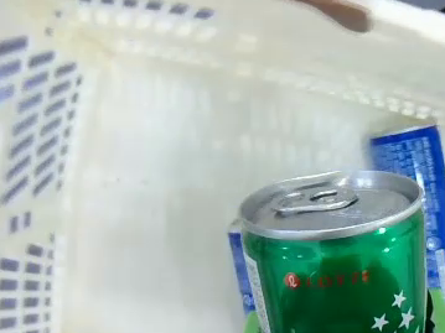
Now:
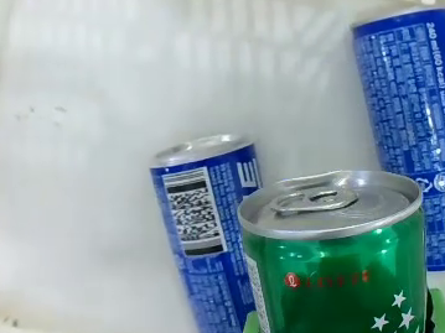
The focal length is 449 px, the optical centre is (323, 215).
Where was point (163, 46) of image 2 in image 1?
[229, 142]
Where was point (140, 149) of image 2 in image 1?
[209, 218]
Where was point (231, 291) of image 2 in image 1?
hidden
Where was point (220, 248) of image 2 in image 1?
hidden
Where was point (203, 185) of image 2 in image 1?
hidden
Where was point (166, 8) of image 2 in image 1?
[232, 112]
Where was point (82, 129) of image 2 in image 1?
[162, 200]
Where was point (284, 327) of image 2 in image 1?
on the gripper
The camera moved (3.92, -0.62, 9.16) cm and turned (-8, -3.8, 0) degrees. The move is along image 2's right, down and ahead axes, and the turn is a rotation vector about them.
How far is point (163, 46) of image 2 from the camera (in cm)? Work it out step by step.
Same point in image 1: (229, 142)
Lens distortion: too large to triangulate
Depth by eye ≈ 22.0 cm
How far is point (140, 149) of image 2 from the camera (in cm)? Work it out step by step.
Same point in image 1: (209, 218)
Lens distortion: too large to triangulate
Depth by eye ≈ 23.3 cm
